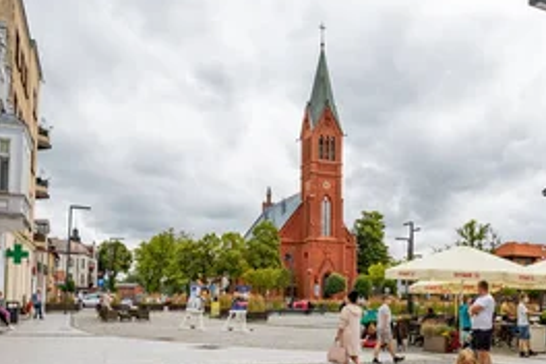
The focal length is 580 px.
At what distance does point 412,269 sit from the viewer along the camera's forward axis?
15841 millimetres

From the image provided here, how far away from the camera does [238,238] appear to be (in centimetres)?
6394

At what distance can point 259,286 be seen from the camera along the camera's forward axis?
2377 inches

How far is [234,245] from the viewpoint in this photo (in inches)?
2501

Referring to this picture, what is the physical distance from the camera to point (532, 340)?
16.1 m

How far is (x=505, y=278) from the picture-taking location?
16.3m

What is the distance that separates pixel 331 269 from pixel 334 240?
3.50 m

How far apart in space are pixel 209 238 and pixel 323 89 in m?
25.6

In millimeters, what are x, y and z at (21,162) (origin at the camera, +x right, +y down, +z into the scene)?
(-10333, -612, 25967)

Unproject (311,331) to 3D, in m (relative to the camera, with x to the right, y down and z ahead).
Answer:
(1.69, 6.46, 24.15)

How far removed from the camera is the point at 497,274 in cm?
1577

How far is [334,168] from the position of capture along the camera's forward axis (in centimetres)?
7194

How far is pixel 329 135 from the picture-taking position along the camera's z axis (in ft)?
240

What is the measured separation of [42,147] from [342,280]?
3442 cm

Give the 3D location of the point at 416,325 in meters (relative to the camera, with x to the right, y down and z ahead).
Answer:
(4.56, 4.53, 17.45)
